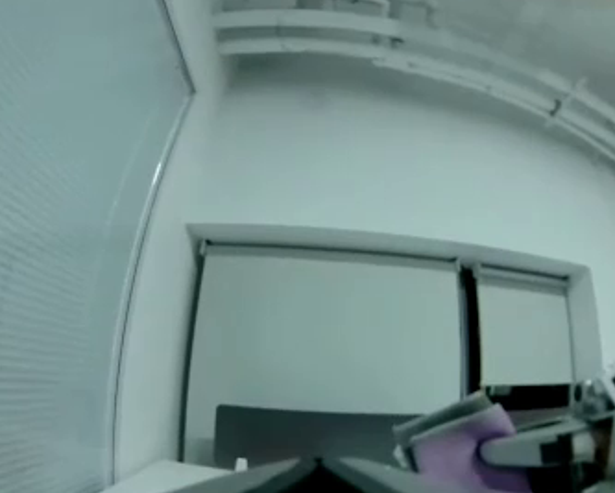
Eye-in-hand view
Of the two, pixel column 423, row 462 and pixel column 252, row 346, which one is farther back?
pixel column 252, row 346
please estimate depth for pixel column 370, row 327
[centimeters] Write numbers in words.
one hundred thirty centimetres
Pixel column 449, row 117 or pixel column 209, row 150: which one is nearer the camera?
pixel column 209, row 150
What depth would a depth sensor at the camera report for pixel column 477, row 451 (centimeters)? Write numbers in words.
twenty centimetres
Give me the range from the camera to pixel column 425, row 108. [centimeters] Write numbers in words.
one hundred eighty-eight centimetres
Report the point-to-point distance between pixel column 477, row 451 and pixel column 252, row 346. [centimeters] Write numbers in words.
one hundred fifteen centimetres
How much distance lies between pixel column 423, row 462 and pixel column 425, row 108, point to point (centimeters)? Write numbers in words.
two hundred seventeen centimetres
